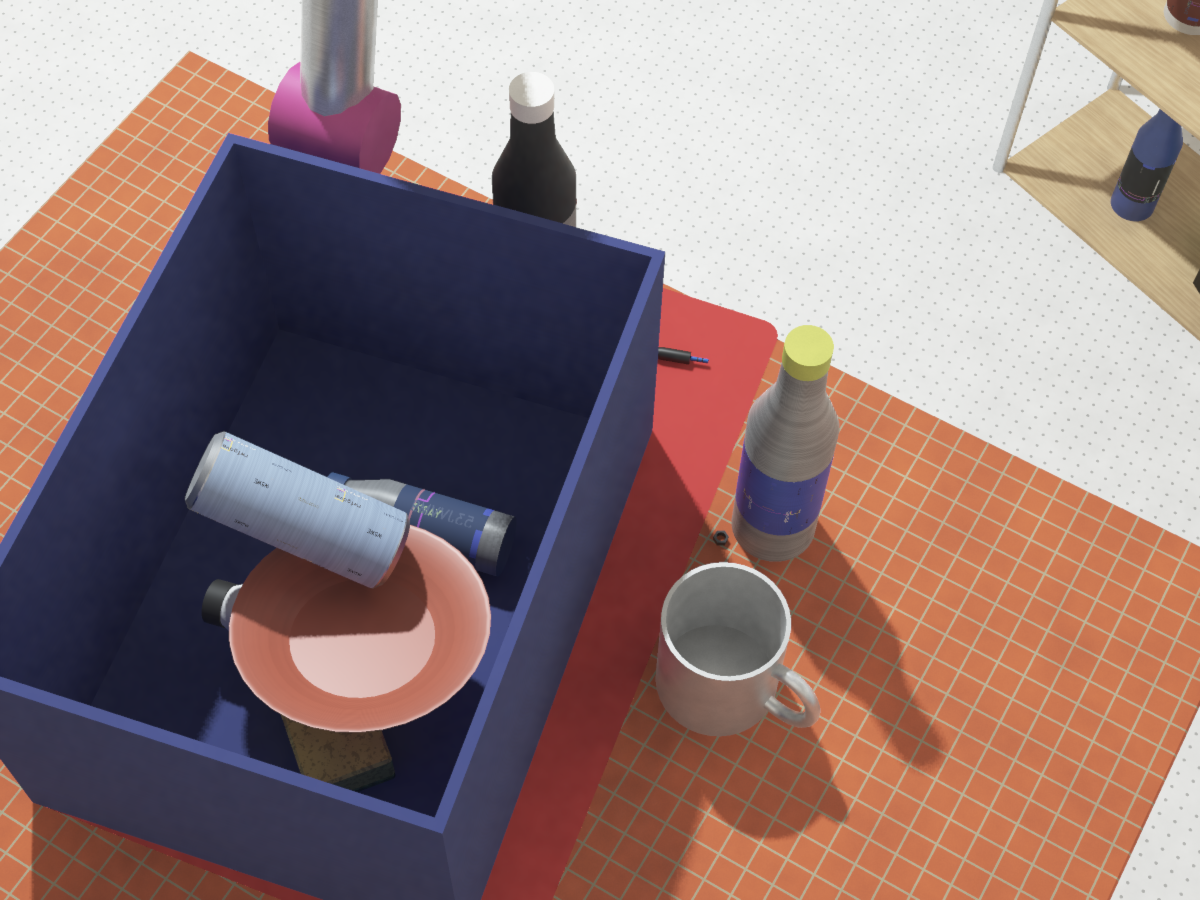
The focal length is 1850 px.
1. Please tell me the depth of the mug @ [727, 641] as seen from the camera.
1.27 m
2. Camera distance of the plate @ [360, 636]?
1.17 m
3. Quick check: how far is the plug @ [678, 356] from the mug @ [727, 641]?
0.23 m
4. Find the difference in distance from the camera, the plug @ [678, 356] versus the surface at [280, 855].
0.26 m
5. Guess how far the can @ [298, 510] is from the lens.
1.14 m
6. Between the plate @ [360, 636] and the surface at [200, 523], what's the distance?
0.20 m
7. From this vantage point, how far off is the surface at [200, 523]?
1.31 m
